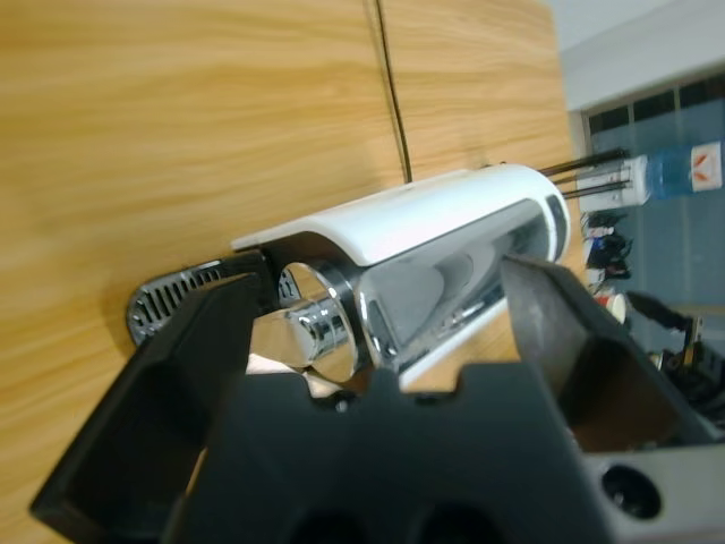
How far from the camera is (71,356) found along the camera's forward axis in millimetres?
235

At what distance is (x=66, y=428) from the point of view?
233 millimetres

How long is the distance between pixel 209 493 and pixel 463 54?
2.136 ft

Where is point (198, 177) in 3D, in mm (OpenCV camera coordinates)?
(-146, -99, 286)

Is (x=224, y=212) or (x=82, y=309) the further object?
(x=224, y=212)

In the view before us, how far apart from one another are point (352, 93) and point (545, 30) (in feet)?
2.032

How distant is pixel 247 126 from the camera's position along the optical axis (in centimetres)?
31.2

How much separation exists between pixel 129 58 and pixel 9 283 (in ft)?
0.609

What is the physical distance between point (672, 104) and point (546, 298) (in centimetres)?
297.2

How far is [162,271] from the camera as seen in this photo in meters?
0.270

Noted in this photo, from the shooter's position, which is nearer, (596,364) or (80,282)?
(596,364)

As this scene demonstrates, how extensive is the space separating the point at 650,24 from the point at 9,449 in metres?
2.175

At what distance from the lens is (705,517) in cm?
4.2

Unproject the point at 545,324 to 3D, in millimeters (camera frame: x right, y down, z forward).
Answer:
(50, 9, 96)

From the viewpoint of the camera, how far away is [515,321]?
0.377 ft

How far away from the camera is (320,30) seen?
0.359 m

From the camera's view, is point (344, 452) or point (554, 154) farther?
point (554, 154)

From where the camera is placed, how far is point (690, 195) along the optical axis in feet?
7.127

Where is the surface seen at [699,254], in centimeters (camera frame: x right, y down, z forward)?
(221.9, -26.6, 222.5)

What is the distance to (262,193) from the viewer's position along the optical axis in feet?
1.059

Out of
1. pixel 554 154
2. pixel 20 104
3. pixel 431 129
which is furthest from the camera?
pixel 554 154

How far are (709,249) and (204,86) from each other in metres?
3.053

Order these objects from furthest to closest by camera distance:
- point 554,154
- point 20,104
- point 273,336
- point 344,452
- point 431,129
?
point 554,154 → point 431,129 → point 20,104 → point 273,336 → point 344,452
